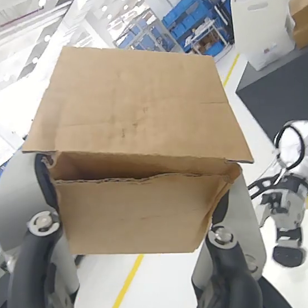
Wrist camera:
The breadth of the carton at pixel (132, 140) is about 8.3 cm.
